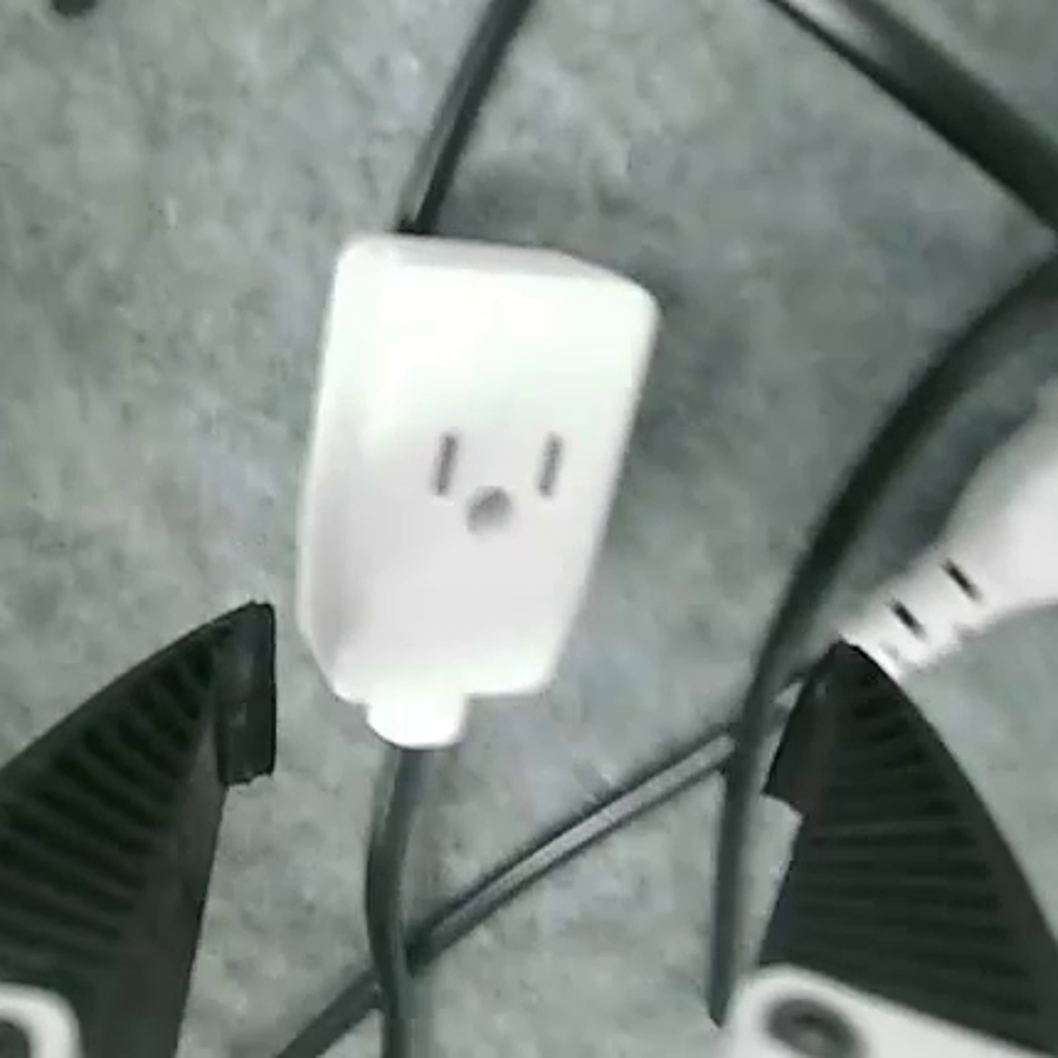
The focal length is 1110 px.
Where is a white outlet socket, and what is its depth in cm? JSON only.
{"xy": [472, 489], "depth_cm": 11.6}
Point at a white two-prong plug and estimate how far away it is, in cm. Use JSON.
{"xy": [1046, 511], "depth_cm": 12.6}
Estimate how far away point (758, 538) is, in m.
0.141
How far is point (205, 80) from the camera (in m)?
0.123
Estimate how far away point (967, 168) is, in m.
0.124
